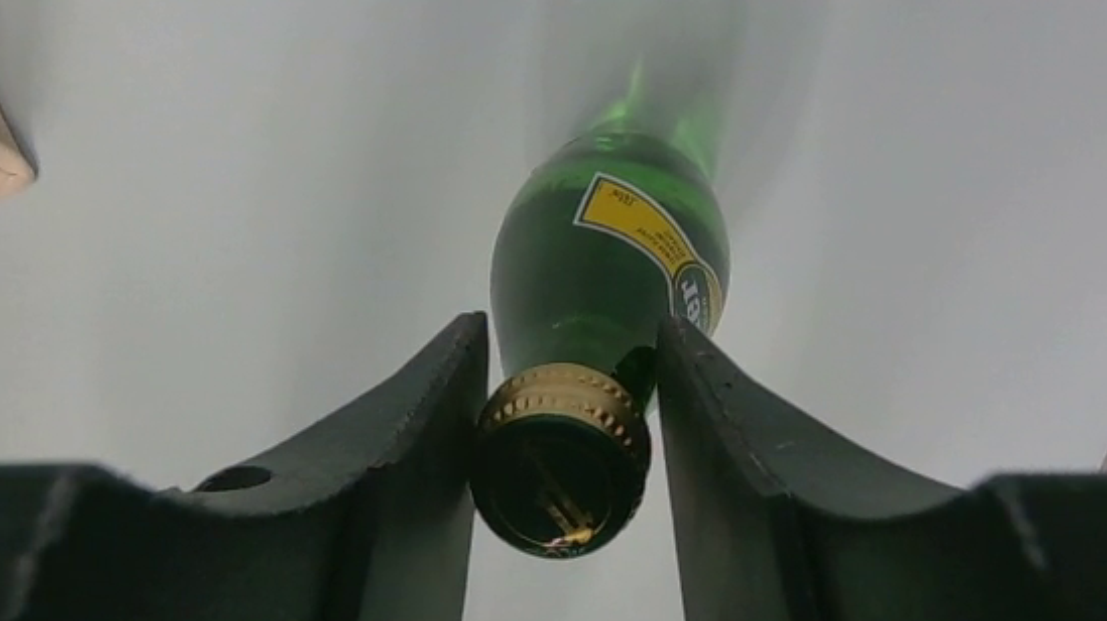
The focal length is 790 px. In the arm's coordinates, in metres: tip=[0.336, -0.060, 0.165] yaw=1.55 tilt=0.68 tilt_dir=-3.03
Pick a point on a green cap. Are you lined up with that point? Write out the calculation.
Green cap: at (561, 448)
Where the gripper would land if it went straight down: (571, 325)
Error right in the image ≈ 0.003 m
Error up in the image ≈ -0.007 m
Image right, in the arm's axes = (cos(yaw), sin(yaw)) = (cos(1.55), sin(1.55)) = (0.021, 1.000)
Image up, in the arm's axes = (-sin(yaw), cos(yaw)) = (-1.000, 0.021)
Move = error right × image right + error up × image up = 0.003 × (0.021, 1.000) + (-0.007) × (-1.000, 0.021) = (0.007, 0.003) m
Target = tip + move = (0.336, -0.060) + (0.007, 0.003) = (0.343, -0.057) m
Distance to move = √(0.007² + 0.003²) = 0.008 m
Lined up (within 0.02 m)? 0.008 < 0.02, so yes
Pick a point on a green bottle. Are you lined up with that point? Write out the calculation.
Green bottle: at (611, 246)
Where the gripper would land if it went straight down: (571, 325)
Error right in the image ≈ 0.006 m
Error up in the image ≈ 0.008 m
Image right, in the arm's axes = (cos(yaw), sin(yaw)) = (cos(1.55), sin(1.55)) = (0.021, 1.000)
Image up, in the arm's axes = (-sin(yaw), cos(yaw)) = (-1.000, 0.021)
Move = error right × image right + error up × image up = 0.006 × (0.021, 1.000) + 0.008 × (-1.000, 0.021) = (-0.008, 0.006) m
Target = tip + move = (0.336, -0.060) + (-0.008, 0.006) = (0.328, -0.054) m
Distance to move = √((-0.008)² + 0.006²) = 0.010 m
Lined up (within 0.02 m)? 0.010 < 0.02, so yes
